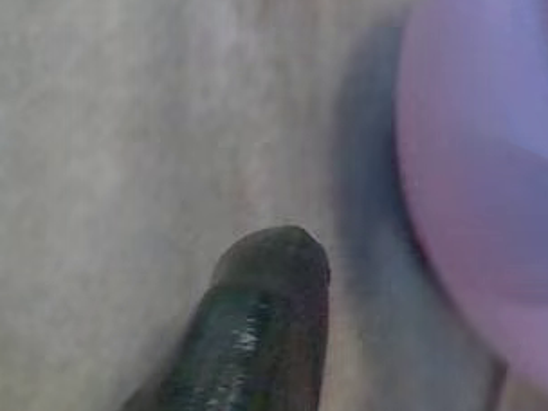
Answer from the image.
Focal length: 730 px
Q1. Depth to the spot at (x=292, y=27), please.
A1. 147 millimetres.

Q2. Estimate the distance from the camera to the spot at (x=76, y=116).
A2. 111 millimetres.

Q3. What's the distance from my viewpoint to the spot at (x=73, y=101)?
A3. 111 millimetres.

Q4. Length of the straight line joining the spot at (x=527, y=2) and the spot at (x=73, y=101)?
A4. 71 millimetres.

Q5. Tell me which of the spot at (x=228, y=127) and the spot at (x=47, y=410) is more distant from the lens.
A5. The spot at (x=228, y=127).

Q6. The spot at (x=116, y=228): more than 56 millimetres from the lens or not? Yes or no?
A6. Yes.

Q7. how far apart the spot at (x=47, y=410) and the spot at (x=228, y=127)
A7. 55 millimetres.

